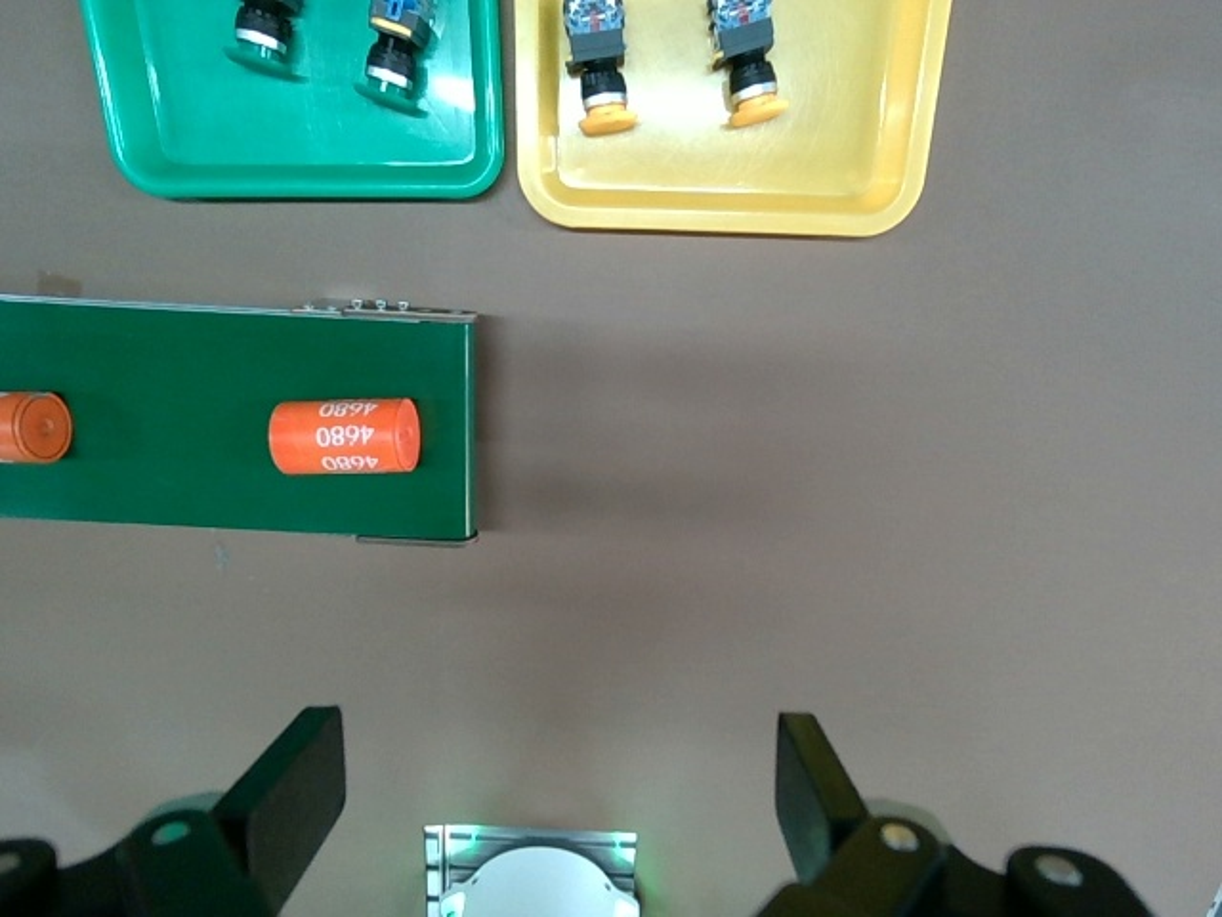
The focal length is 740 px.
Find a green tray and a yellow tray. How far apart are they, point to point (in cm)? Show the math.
Green tray: at (287, 165), depth ≈ 49.6 cm
Yellow tray: at (724, 182), depth ≈ 50.3 cm
Offset in the image plane ≈ 29.6 cm
Depth offset = 50.3 − 49.6 = 0.7 cm
Total distance = √(offset in the image plane² + depth offset²) = √(29.6² + 0.7²) = 29.6 cm
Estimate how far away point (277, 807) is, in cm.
12.0
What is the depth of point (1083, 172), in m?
0.50
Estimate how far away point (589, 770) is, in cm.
66.3
